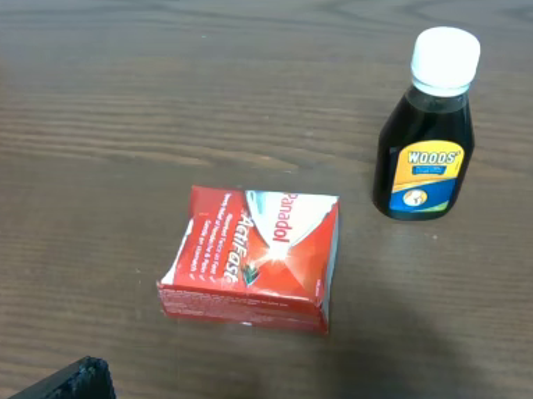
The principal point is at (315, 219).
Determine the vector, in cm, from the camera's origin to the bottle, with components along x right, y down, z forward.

(5.7, -4.0, 23.5)

